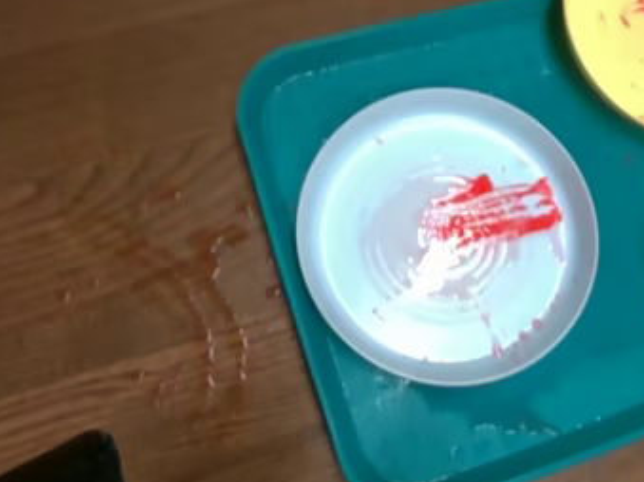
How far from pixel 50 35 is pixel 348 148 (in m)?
0.20

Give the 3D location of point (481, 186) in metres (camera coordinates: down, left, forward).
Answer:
(-0.035, -0.104, 0.391)

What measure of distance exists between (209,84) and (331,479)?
0.845ft

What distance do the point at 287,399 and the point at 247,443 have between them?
33 mm

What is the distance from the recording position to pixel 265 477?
35.9cm

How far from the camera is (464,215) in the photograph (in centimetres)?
38.7

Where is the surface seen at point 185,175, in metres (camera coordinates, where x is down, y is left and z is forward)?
(-0.041, 0.083, 0.402)

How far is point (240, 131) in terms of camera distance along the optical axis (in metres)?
0.39

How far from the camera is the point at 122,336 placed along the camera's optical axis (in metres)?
0.38

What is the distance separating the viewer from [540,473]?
339mm

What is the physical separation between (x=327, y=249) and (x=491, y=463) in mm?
162

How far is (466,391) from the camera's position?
0.36 m

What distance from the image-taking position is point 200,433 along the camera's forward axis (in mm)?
365

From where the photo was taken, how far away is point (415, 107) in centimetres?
39.3

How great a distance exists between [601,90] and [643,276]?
0.13 meters

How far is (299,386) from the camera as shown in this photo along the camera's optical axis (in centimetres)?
37.1

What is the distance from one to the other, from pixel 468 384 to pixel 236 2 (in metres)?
0.29

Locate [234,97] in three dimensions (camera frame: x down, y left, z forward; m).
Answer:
(-0.093, 0.054, 0.414)
